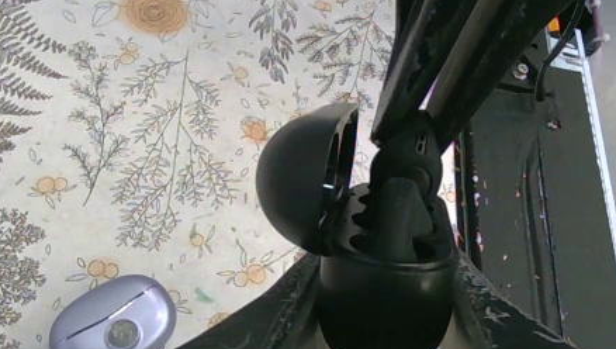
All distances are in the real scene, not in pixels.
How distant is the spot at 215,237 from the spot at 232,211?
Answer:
Estimated: 0.8 inches.
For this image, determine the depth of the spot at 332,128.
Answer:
Depth: 4.1 inches.
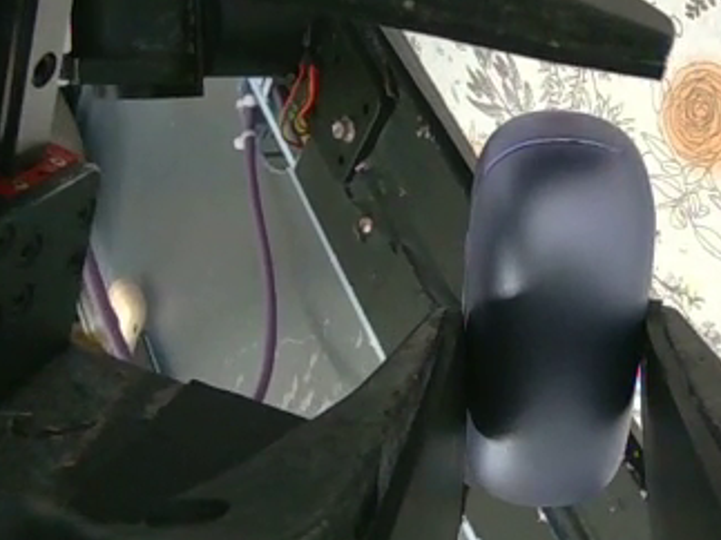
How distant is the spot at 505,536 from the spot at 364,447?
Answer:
Estimated: 16.0 inches.
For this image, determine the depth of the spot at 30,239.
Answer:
Depth: 6.4 inches.
